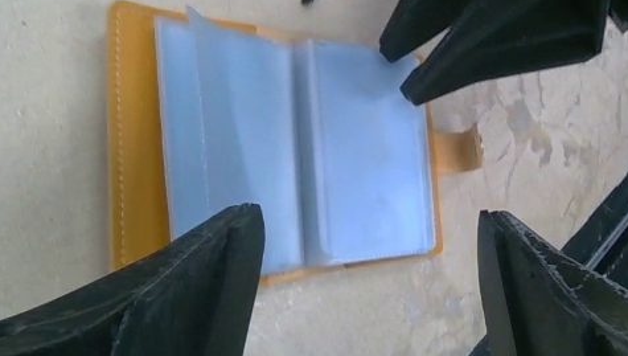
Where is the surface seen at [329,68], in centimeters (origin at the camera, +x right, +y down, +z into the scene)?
(0.7, -4.7, 24.4)

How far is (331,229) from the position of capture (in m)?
0.234

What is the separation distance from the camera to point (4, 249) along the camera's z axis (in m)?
0.195

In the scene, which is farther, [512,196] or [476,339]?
[512,196]

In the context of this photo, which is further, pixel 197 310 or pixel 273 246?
pixel 273 246

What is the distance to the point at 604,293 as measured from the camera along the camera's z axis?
0.280 feet

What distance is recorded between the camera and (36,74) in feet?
0.667

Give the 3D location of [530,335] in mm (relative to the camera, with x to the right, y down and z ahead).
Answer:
(36, 26, 93)

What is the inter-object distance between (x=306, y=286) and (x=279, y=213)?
40 mm

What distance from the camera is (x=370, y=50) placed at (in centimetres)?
25.5

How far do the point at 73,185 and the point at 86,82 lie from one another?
0.119 feet

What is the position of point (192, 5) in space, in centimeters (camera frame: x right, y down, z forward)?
(-4.8, -7.0, 23.4)

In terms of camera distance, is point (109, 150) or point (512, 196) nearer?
point (109, 150)

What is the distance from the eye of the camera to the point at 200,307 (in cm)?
10.7

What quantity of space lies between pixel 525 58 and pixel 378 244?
0.099m

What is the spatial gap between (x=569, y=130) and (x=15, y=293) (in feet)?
1.053

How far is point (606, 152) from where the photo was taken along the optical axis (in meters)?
0.387

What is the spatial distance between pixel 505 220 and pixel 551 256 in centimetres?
2.3

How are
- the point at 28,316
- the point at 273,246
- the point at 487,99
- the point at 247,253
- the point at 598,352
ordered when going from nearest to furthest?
the point at 598,352
the point at 28,316
the point at 247,253
the point at 273,246
the point at 487,99

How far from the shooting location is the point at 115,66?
0.199 m

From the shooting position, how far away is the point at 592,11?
7.16 inches

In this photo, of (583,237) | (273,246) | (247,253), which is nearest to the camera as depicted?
(247,253)

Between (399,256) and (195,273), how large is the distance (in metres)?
0.162
